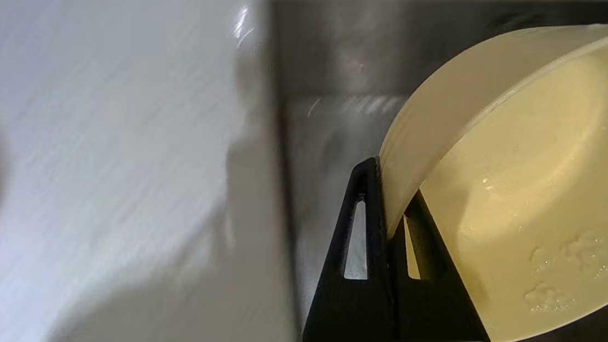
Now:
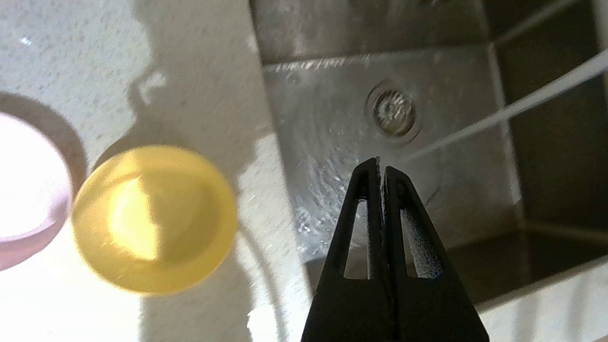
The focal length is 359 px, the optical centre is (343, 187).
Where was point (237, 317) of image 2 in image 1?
out of view
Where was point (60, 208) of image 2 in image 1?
out of view
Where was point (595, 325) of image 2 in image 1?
out of view
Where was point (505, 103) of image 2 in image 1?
out of view
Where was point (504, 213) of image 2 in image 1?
[604, 313]
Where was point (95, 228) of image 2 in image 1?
out of view
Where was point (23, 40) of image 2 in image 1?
out of view
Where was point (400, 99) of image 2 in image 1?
hidden
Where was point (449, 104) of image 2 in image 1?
hidden
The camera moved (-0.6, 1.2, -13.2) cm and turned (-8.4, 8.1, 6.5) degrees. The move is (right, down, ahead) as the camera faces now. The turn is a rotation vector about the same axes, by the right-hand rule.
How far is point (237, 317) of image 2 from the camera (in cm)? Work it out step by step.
Same point in image 1: out of view, so can't triangulate
Depth by eye ≈ 34.9 cm
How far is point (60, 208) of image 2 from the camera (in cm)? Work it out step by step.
Same point in image 1: out of view, so can't triangulate
Depth by eye ≈ 30.4 cm
